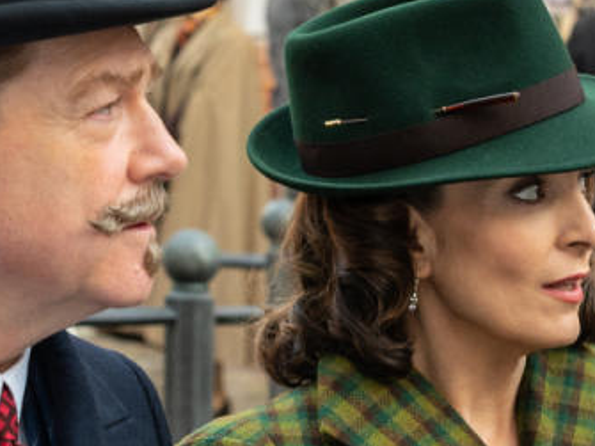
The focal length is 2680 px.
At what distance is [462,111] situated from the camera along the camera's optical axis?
9.90 ft

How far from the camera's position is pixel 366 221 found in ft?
10.1

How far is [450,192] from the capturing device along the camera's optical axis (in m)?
3.04

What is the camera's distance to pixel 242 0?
1391 centimetres

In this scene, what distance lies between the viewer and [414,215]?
3076 millimetres

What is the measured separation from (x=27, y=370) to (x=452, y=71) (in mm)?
667

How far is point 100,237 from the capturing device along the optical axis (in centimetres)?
243

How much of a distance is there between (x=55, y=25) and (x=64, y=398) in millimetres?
428

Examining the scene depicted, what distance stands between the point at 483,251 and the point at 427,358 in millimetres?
179

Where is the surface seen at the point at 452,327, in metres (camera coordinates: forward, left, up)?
(3.11, -0.18, -0.12)

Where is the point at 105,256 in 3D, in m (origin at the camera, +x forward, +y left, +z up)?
(2.44, 0.17, -0.03)

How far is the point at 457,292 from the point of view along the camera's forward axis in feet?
10.00

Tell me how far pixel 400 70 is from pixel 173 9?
60 centimetres

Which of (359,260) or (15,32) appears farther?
(359,260)

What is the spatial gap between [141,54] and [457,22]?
24.9 inches

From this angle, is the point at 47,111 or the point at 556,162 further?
the point at 556,162

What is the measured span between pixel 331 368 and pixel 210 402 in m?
2.39

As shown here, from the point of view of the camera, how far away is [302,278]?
3168 millimetres

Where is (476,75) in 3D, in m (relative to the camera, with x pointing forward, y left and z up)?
(3.03, -0.20, 0.17)

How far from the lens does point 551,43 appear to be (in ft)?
10.2

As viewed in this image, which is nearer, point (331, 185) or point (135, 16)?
point (135, 16)
